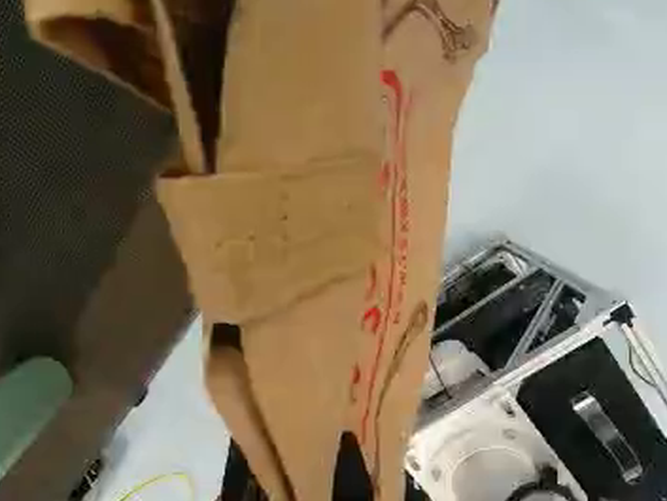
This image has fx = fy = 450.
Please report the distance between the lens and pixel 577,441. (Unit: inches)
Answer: 26.2 in
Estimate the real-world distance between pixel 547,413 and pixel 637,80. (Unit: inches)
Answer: 30.6 in
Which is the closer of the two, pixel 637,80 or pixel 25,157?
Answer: pixel 25,157
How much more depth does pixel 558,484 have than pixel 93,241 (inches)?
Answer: 4.3 in
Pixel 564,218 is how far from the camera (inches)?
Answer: 44.3 in
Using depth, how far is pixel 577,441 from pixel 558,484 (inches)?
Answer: 3.1 in
